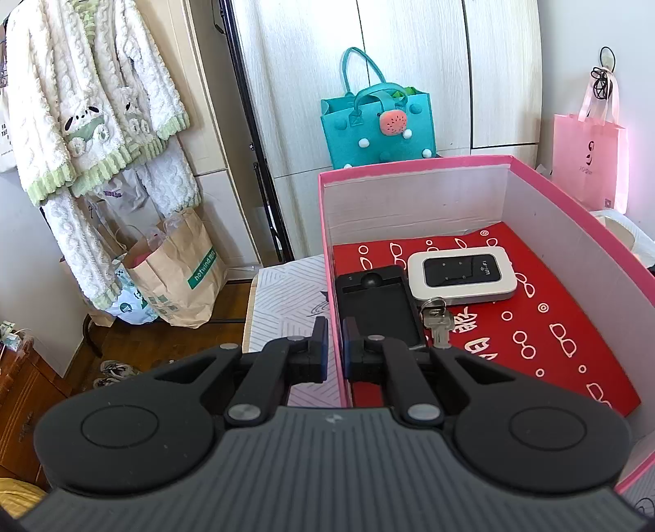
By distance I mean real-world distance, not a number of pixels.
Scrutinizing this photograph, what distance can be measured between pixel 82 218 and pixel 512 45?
4.804 feet

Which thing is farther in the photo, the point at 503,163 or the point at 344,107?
the point at 344,107

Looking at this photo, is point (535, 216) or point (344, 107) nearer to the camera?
point (535, 216)

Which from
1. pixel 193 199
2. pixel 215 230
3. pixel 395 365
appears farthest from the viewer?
pixel 215 230

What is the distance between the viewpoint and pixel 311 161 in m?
0.98

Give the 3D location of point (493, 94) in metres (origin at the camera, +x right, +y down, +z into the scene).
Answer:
(0.583, -0.569, 0.884)

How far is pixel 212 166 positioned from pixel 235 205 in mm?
184

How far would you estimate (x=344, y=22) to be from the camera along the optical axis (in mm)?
723

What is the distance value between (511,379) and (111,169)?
2.755 feet

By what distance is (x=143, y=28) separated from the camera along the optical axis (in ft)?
2.00

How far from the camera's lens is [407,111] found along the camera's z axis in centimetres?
73.2

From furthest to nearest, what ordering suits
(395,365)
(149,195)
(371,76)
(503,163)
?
1. (149,195)
2. (371,76)
3. (503,163)
4. (395,365)

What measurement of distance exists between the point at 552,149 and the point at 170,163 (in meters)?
1.46

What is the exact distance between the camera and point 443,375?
77 millimetres

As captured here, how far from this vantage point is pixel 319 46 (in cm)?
76.3

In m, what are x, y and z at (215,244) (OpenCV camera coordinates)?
(-0.500, -0.033, 1.254)

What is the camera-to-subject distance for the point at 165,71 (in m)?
0.73

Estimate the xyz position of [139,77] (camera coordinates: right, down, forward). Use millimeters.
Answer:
(-587, -533, 685)

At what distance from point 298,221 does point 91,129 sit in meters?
0.77

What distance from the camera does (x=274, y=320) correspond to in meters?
0.28

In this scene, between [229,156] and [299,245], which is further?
[299,245]

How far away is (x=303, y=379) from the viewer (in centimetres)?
9.4

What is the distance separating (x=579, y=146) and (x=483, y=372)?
1050 millimetres
